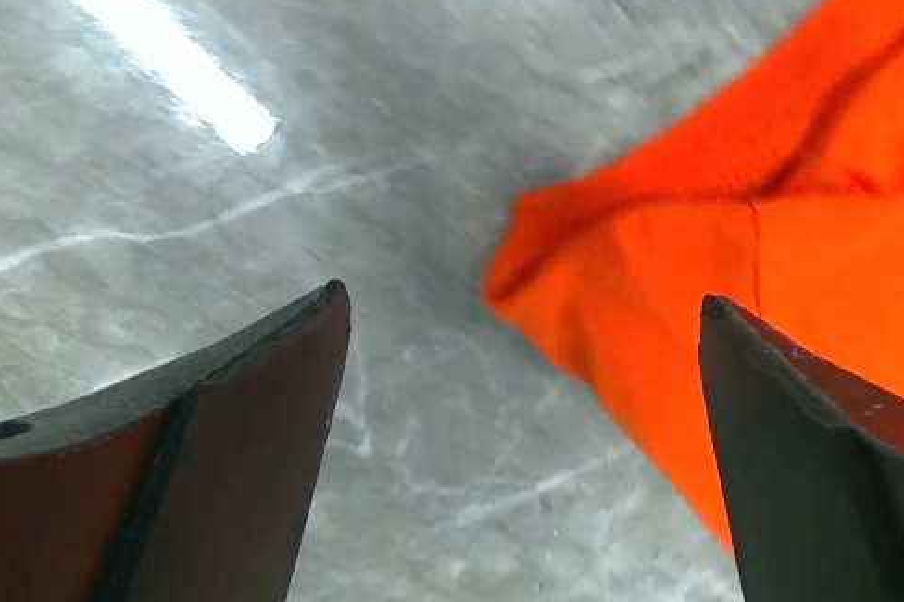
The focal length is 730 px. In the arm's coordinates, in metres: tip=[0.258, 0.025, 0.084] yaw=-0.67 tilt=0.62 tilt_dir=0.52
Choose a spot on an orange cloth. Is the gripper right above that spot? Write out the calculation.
Orange cloth: pixel (884, 188)
Where the gripper would land: (468, 203)
Gap right in the picture ≈ 0.129 m
Gap up in the picture ≈ 0.004 m
Picture right, in the arm's axes = (cos(yaw), sin(yaw)) = (cos(-0.67), sin(-0.67)) = (0.784, -0.621)
Picture up, in the arm's axes = (-sin(yaw), cos(yaw)) = (0.621, 0.784)
Move = gap right × picture right + gap up × picture up = 0.129 × (0.784, -0.621) + 0.004 × (0.621, 0.784) = (0.104, -0.077) m
Target = tip + move = (0.258, 0.025) + (0.104, -0.077) = (0.362, -0.052) m
Distance to move = √(0.104² + (-0.077)²) = 0.129 m
Lined up (within 0.02 m)? 0.129 ≥ 0.02, so no
